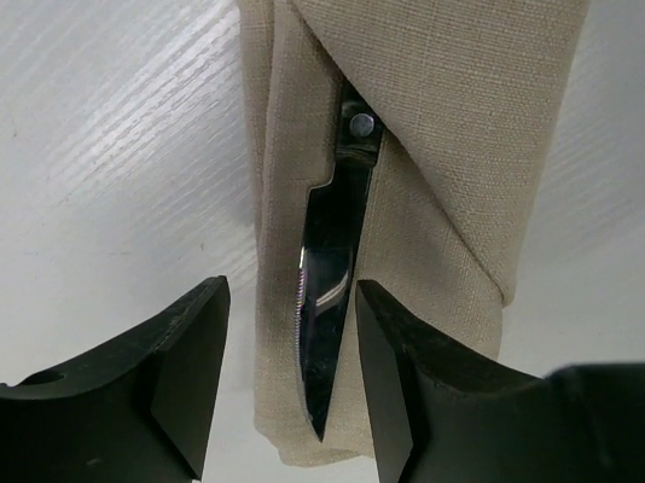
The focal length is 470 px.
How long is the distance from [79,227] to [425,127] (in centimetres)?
12.5

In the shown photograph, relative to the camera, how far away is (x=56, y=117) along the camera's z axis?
0.481 ft

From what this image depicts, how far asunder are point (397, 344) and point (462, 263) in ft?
0.206

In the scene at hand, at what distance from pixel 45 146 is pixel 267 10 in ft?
0.290

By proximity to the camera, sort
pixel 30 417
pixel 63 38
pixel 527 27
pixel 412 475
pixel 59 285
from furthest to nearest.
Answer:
pixel 59 285
pixel 63 38
pixel 527 27
pixel 412 475
pixel 30 417

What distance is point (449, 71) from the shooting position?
4.50 inches

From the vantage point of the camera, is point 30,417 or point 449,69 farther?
point 449,69

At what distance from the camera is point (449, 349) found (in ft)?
0.288

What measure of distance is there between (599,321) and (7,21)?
0.741 ft

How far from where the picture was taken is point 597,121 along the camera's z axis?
5.71 inches

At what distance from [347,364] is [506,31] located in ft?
0.391

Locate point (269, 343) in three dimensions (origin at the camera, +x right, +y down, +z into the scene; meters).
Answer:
(-0.019, 0.037, 0.171)

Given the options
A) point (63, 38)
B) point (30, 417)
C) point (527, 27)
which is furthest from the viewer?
point (63, 38)

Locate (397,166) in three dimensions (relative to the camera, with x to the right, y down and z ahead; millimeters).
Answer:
(22, -22, 137)

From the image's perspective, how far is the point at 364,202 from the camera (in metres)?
0.141

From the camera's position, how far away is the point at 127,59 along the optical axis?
0.451 feet

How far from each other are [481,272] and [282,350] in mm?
75

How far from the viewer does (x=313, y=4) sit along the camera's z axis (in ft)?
0.354

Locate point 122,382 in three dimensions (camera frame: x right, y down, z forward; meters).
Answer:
(-0.030, 0.021, 0.069)

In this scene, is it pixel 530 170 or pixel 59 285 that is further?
pixel 59 285

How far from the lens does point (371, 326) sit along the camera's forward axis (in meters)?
0.104

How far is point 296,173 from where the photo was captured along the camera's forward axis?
13.8 cm
